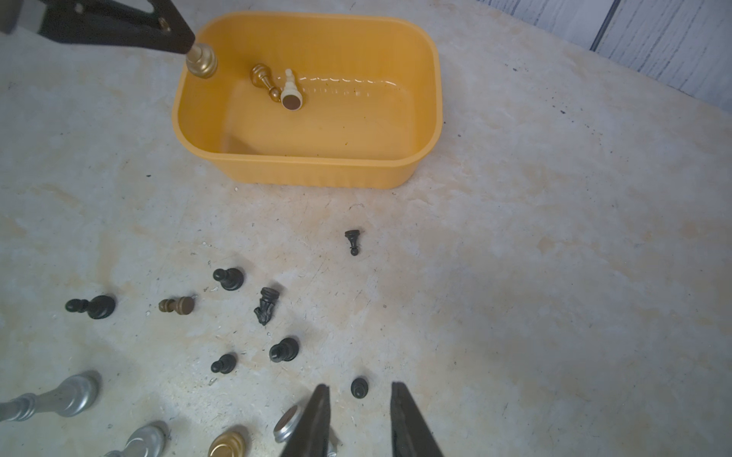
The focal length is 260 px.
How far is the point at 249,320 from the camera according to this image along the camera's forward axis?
0.246m

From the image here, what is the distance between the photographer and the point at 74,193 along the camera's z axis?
0.907 feet

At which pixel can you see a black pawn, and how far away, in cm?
(358, 385), 22.7 cm

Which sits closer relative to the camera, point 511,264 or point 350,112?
point 511,264

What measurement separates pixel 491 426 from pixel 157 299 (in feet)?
1.085

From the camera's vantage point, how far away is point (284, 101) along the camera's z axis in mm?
294

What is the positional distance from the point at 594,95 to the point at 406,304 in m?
0.345

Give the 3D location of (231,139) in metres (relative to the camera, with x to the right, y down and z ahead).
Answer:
(-0.149, -0.105, 0.292)

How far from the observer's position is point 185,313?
0.238 m

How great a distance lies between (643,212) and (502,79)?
21.3 cm

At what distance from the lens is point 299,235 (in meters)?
0.269

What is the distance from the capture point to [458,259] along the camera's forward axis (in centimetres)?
26.4

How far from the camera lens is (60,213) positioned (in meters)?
0.270

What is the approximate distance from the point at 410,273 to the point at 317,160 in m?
0.135

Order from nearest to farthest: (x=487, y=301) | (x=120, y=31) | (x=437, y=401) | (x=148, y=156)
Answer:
(x=120, y=31) → (x=437, y=401) → (x=487, y=301) → (x=148, y=156)

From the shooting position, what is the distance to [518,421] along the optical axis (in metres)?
0.228

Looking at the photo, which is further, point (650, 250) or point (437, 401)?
point (650, 250)

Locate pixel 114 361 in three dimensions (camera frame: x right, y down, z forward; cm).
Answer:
(-22.7, 10.6, 23.5)

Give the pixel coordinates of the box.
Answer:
[317, 166]
